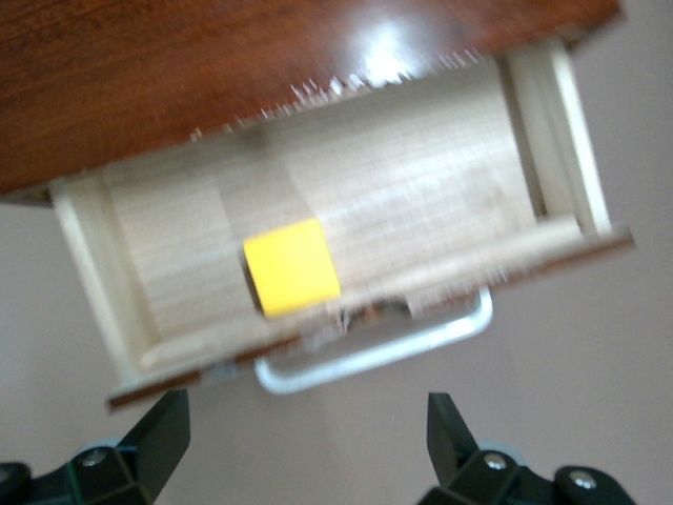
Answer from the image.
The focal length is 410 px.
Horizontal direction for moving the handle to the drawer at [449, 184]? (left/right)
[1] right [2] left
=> 1
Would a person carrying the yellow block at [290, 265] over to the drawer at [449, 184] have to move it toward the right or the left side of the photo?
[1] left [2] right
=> 2
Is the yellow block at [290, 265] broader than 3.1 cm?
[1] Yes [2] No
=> 1
